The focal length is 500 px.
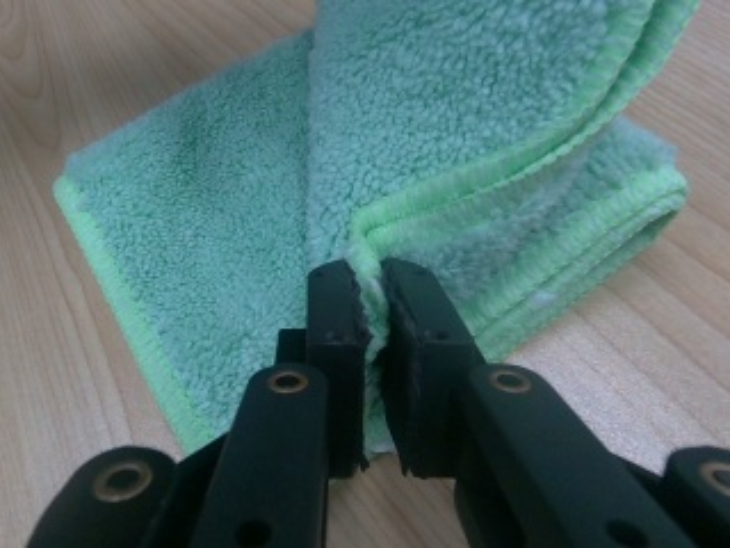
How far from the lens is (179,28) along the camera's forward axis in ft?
0.67

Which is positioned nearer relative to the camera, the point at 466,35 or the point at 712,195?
the point at 466,35

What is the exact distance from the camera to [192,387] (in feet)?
0.34

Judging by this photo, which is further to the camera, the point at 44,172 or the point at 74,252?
the point at 44,172

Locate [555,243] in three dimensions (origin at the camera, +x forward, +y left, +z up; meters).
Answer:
(0.098, -0.036, 0.006)

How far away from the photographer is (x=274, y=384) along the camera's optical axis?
0.07 metres

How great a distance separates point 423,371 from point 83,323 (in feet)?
0.36

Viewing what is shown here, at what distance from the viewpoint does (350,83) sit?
113 mm

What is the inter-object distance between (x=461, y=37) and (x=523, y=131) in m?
0.02

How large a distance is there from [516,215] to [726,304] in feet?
0.17

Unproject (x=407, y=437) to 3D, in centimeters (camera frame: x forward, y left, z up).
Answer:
(7.9, -0.6, -2.6)

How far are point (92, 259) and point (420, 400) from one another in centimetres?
11.2

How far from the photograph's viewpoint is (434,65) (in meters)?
0.10

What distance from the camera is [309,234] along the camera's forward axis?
0.11 meters

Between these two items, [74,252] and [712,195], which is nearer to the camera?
[712,195]

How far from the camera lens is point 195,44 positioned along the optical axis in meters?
0.20

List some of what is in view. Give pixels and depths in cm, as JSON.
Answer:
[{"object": "towel", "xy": [217, 206], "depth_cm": 13.4}]

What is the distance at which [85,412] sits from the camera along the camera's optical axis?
0.12 m
